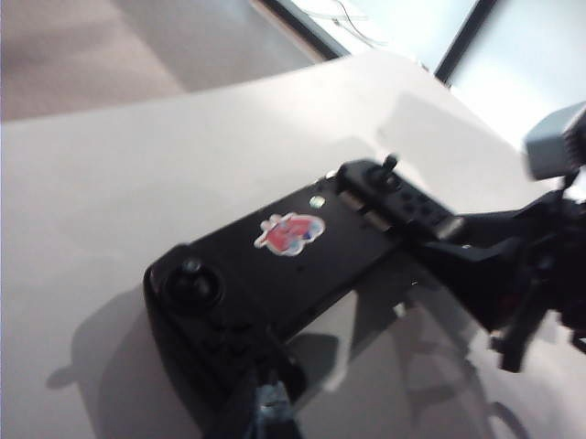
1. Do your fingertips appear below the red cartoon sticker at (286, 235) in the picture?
yes
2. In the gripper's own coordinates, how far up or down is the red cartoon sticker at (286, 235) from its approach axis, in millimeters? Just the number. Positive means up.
-65
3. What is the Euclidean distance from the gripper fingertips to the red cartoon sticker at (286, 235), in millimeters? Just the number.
186
